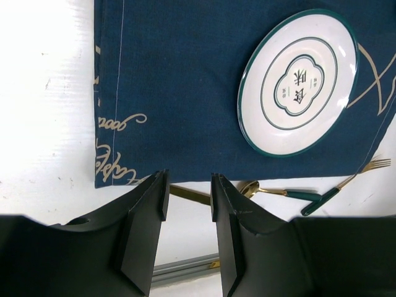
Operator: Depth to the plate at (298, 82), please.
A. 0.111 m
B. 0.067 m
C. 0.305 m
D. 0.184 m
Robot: C
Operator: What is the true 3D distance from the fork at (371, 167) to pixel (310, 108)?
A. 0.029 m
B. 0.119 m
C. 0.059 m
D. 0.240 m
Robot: D
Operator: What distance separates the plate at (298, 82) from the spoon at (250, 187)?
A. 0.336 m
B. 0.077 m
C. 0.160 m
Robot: C
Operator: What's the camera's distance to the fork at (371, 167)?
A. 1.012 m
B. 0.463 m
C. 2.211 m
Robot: B
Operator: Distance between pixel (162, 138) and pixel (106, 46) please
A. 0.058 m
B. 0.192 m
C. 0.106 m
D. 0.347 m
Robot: C
